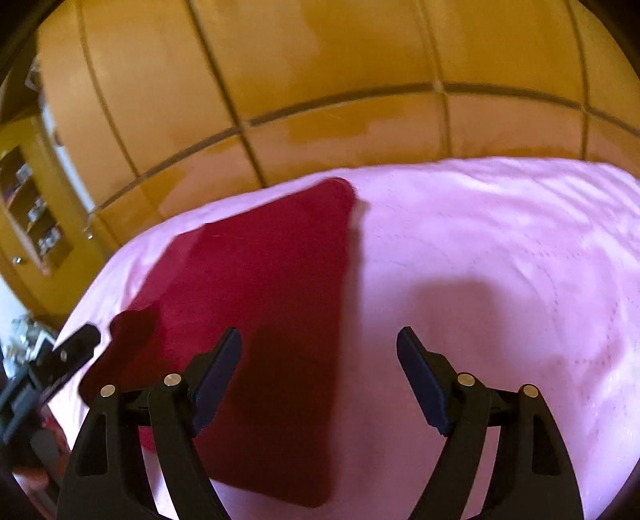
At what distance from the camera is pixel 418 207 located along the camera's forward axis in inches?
10.79

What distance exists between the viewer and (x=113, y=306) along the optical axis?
0.328m

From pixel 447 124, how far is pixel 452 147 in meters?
0.047

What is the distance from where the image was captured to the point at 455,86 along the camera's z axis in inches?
11.39

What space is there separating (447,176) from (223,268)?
31.1 cm

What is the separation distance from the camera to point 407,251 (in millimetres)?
231

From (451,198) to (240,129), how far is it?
0.407 metres

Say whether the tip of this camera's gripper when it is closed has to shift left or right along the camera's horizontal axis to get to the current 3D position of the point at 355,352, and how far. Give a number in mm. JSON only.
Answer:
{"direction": "right", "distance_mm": 26}

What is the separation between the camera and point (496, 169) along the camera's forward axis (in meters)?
0.289

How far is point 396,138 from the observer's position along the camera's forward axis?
0.391m

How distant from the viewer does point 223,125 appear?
41.5 centimetres

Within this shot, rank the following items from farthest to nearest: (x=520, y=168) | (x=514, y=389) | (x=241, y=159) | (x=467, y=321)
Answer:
1. (x=241, y=159)
2. (x=520, y=168)
3. (x=467, y=321)
4. (x=514, y=389)

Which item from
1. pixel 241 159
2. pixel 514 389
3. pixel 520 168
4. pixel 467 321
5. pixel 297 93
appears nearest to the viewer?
pixel 514 389

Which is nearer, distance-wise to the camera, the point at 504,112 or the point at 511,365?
the point at 511,365

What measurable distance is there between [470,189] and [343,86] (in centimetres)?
26.8

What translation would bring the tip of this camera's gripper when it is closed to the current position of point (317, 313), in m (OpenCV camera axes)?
(-0.003, -0.001, 0.048)

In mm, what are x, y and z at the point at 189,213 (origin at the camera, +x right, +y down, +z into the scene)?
(-288, -116, 482)

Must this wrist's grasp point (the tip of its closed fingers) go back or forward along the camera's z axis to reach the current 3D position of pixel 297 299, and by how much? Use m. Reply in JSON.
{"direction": "forward", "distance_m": 0.055}

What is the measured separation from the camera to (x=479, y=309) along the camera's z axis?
0.519 feet

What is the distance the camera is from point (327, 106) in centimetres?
37.0

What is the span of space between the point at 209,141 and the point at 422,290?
504 millimetres

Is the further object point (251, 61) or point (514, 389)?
point (251, 61)

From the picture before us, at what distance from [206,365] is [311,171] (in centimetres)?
45.5

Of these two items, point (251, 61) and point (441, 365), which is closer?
point (441, 365)

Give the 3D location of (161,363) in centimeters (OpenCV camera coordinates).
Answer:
(-13.3, 8.2, 16.4)

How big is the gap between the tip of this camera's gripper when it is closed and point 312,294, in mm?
60

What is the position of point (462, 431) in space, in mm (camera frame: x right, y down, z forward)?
(40, 46, 48)
